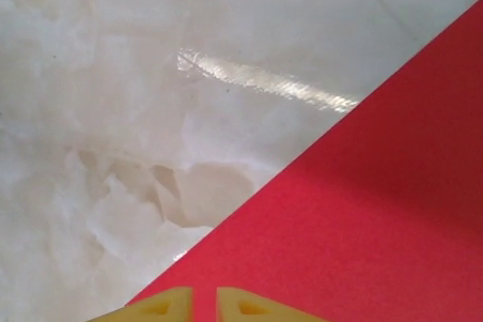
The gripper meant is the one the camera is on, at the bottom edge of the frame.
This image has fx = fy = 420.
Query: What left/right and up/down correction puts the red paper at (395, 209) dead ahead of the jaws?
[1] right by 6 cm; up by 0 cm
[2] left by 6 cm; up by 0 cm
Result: 1
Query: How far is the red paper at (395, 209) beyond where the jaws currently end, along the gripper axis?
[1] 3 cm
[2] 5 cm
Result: 1
